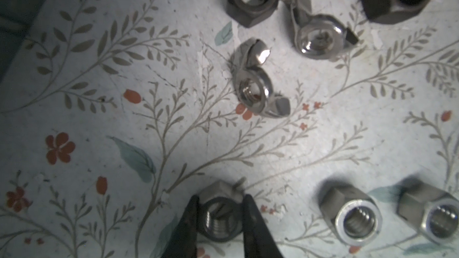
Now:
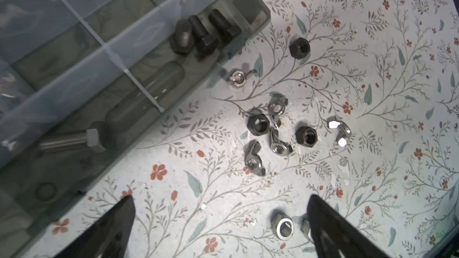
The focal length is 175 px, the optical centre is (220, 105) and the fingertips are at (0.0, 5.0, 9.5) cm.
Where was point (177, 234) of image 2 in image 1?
[127, 250]
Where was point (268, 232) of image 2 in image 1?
[316, 226]
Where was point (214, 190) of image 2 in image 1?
[180, 164]
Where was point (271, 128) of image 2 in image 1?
out of view
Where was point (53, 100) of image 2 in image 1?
out of view
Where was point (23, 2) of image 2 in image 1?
out of view
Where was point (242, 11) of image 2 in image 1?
out of view
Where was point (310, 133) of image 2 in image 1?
out of view
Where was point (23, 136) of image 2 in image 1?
out of view
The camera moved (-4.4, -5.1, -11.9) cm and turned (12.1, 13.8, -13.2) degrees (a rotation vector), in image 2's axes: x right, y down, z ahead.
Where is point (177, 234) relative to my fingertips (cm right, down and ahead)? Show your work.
Same point in image 1: (127, 250)
Lens distortion: small
Without the rotation = (127, 250) rotated by (-12.1, -13.8, 13.2) degrees = (-32, 332)
Shift in x = -32 - 177 = -209 px
Pixels from centre = -32 - 220 = -252 px
Depth = (focal length * move right - pixels from centre * move ahead) / shift = (175 * (-4.4) - (-252) * (-11.9)) / (-209) = (-770 - 2998.8) / (-209) = -3768.8 / (-209) = 18.0 cm
Right of the camera: about -4.4 cm
Down from the camera: about 12.5 cm
Offset = (right, down, depth) - fingertips = (-4.4, 12.5, 18.0) - (0.0, 5.0, 9.5) = (-4.4, 7.5, 8.5) cm
Between the fingers? no
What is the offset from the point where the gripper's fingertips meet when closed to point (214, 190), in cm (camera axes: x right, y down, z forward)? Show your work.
Same point in image 1: (180, 164)
Lens distortion: small
Without the rotation = (180, 164) rotated by (-12.1, -13.8, 13.2) degrees = (105, 199)
Shift in x = 105 - 214 = -109 px
Pixels from centre = 105 - 220 = -115 px
Depth = (focal length * move right - pixels from centre * move ahead) / shift = (175 * (-4.4) - (-115) * (-11.9)) / (-109) = (-770 - 1368.5) / (-109) = -2138.5 / (-109) = 19.6 cm
Right of the camera: about -0.6 cm
Down from the camera: about 9.0 cm
Offset = (right, down, depth) - fingertips = (-0.6, 9.0, 19.6) - (0.0, 5.0, 9.5) = (-0.6, 4.0, 10.1) cm
Between the fingers? no
